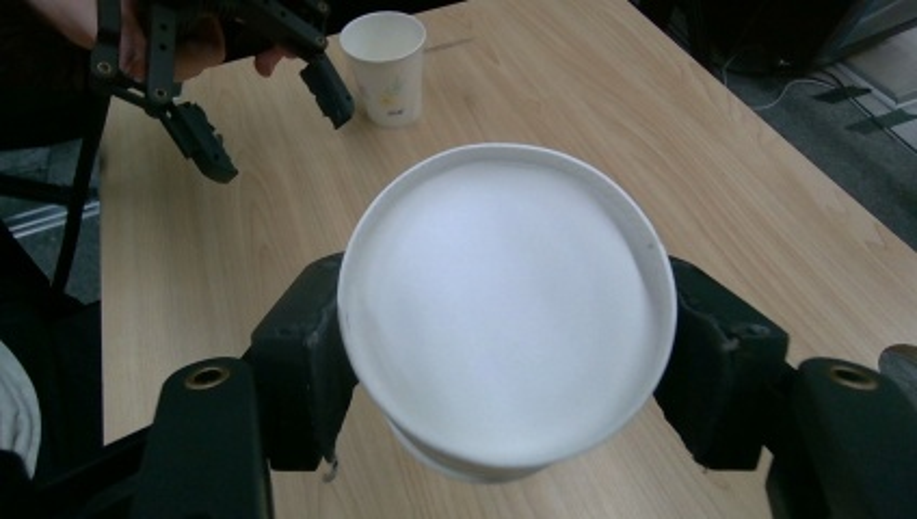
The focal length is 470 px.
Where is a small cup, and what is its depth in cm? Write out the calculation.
Location: (386, 68)
Opposite edges: (349, 69), (422, 69)
Size in the image = 422 - 349 = 73 px
True size ≈ 6.3 cm
Depth = focal length × true size / size in the image = 470 × 6.3 / 73 = 40.6 cm
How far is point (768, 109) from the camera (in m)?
1.353
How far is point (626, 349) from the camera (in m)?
0.076
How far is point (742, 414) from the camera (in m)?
0.071
